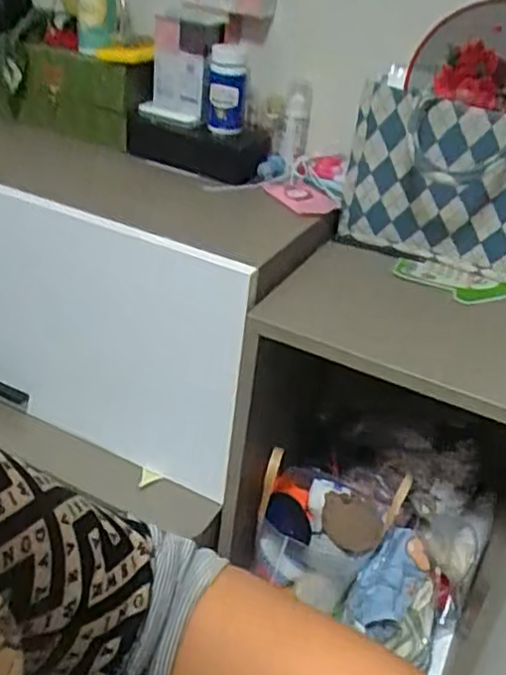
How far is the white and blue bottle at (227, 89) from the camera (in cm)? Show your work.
Opposite edges: (230, 43), (224, 135)
Real size ≈ 12.7 cm
Size in the image = √((230 − 224)² + (135 − 43)²) = 92 px
Focal length ≈ 680 px
Distance from the camera = focal length × real size / size in the image = 680 × 12.7 / 92 = 93.9 cm
